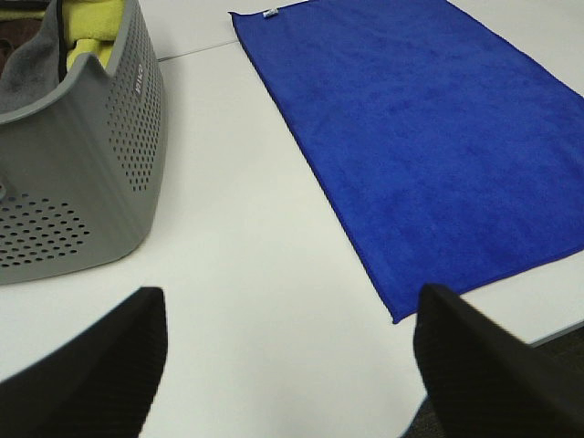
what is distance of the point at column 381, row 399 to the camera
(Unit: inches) 14
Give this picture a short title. Laundry basket and spread-out cloth
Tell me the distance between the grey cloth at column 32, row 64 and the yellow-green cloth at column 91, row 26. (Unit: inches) 3
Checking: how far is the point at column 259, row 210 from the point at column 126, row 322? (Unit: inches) 15
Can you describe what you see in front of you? A blue cloth lies spread out on a white table to the right of a grey perforated basket holding yellow and dark cloths, with two dark gripper tips at the bottom edge.
